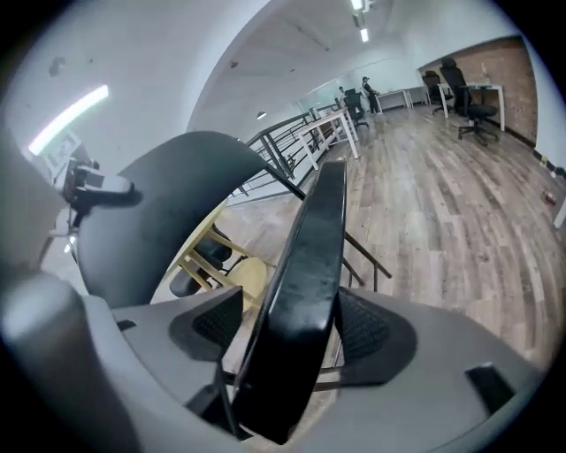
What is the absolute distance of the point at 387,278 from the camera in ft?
1.966

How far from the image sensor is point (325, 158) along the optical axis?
2.561m

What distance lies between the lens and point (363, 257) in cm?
78.6

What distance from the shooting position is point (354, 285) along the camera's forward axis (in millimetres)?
686

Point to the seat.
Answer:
(310, 264)
